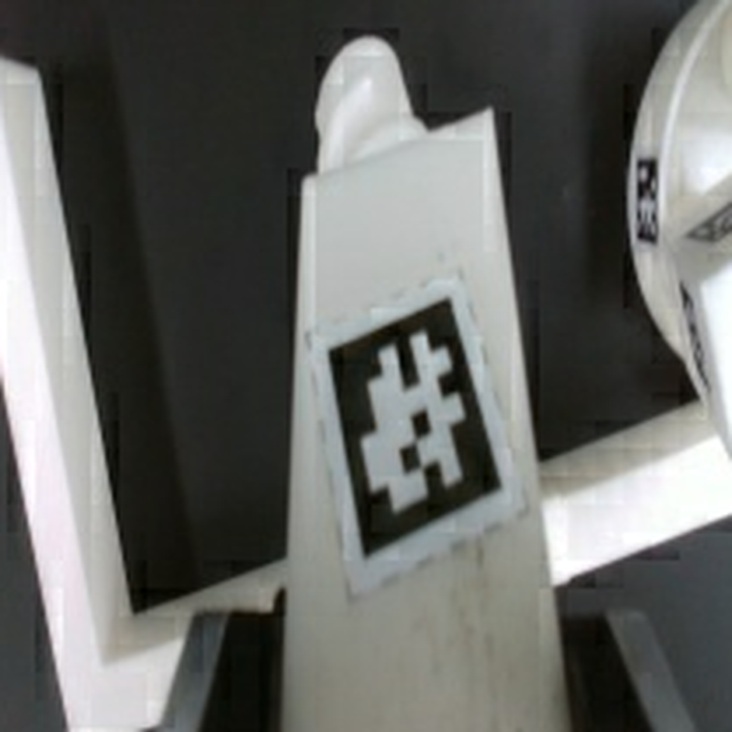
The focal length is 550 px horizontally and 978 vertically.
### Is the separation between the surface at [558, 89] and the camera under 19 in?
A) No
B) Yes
B) Yes

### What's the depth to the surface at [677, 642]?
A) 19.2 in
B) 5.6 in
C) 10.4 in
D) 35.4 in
C) 10.4 in

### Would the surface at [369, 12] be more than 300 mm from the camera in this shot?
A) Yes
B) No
B) No

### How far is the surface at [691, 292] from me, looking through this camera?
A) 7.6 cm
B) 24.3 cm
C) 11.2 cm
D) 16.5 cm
D) 16.5 cm

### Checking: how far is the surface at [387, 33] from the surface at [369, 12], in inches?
0.4 in

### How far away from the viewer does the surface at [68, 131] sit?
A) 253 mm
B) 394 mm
A) 253 mm

